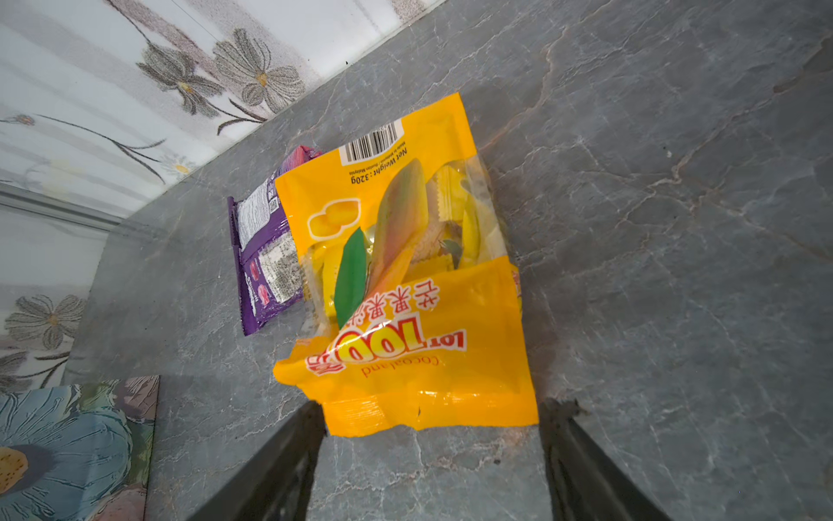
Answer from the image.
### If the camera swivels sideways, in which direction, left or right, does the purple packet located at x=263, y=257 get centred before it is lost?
Left

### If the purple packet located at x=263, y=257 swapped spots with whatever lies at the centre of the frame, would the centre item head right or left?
Left

